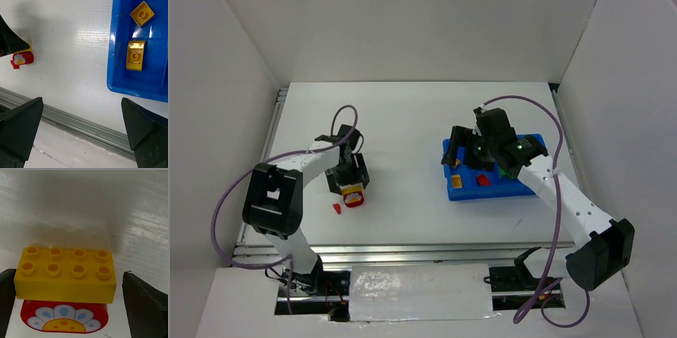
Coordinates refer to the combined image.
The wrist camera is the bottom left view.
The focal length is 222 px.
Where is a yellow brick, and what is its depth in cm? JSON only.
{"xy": [64, 273], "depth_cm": 13.5}
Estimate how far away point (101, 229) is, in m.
0.149
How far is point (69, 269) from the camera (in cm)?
13.8
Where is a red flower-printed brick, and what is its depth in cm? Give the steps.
Position in the image: (64, 316)
Opposite edges: (20, 315), (107, 319)
Size in pixels = √((107 − 20)² + (319 − 315)²) = 87 px
Real size ≈ 6.0 cm
Depth = focal length × real size / size in pixels = 222 × 6.0 / 87 = 15.3 cm
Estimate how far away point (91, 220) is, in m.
0.145
